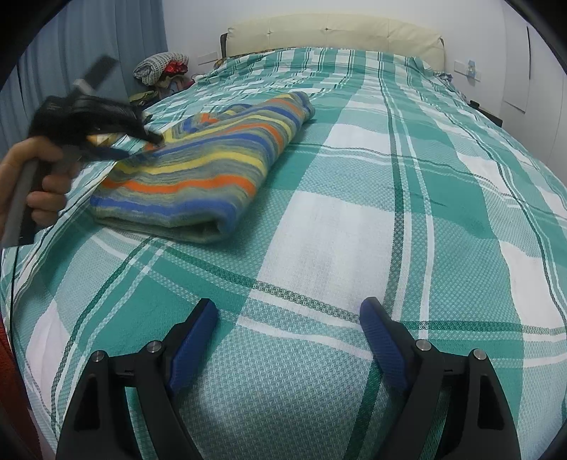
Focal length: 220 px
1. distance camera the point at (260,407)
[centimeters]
approx. 7.0 centimeters
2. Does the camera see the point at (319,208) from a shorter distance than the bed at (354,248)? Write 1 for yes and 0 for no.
0
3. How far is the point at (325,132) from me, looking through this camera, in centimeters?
approx. 22.8 centimeters
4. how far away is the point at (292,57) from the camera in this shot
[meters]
approx. 0.967 meters
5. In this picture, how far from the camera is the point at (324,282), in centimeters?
approx. 10.7 centimeters
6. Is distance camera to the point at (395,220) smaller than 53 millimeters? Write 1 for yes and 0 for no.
0
